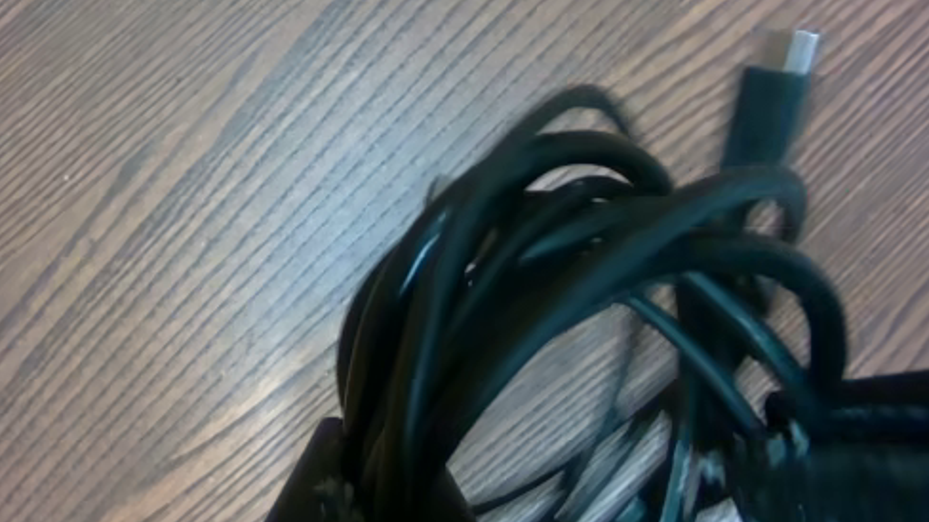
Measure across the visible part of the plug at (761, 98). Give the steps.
Physical span ≈ 3.1 cm
Edges: (737, 93), (804, 109)
Span in the image = √((804 - 737)² + (109 - 93)²) = 69 px
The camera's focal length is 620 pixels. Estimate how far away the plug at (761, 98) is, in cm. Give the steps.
Depth = focal length × physical span / span in the image = 620 × 3.1 / 69 = 27.9 cm
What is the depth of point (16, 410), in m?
0.284
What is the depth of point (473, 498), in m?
0.273
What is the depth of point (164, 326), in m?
0.284
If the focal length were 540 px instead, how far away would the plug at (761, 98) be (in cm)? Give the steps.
Depth = focal length × physical span / span in the image = 540 × 3.1 / 69 = 24.3 cm
